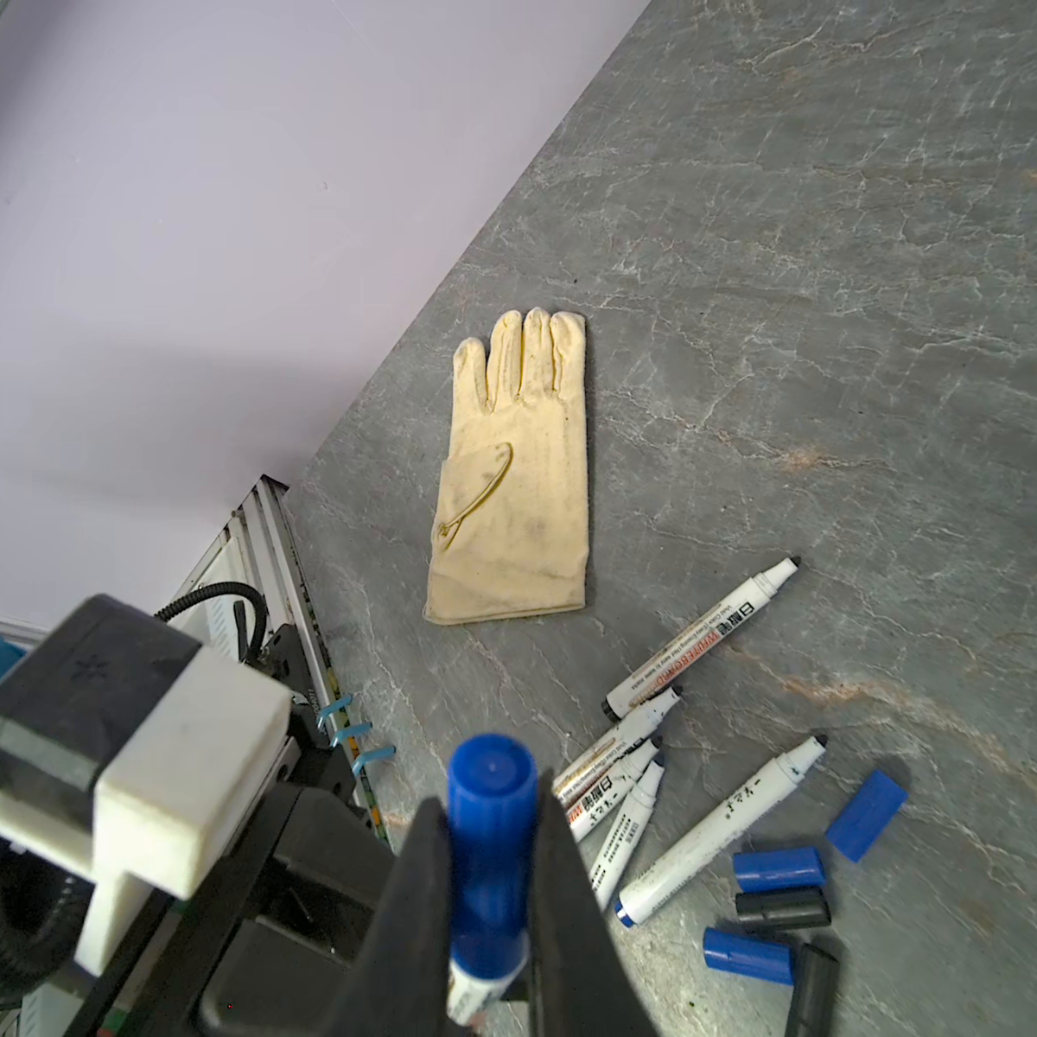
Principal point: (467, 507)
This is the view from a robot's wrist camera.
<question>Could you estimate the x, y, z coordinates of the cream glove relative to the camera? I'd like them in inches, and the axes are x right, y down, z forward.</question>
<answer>(0.9, -0.6, 16.9)</answer>
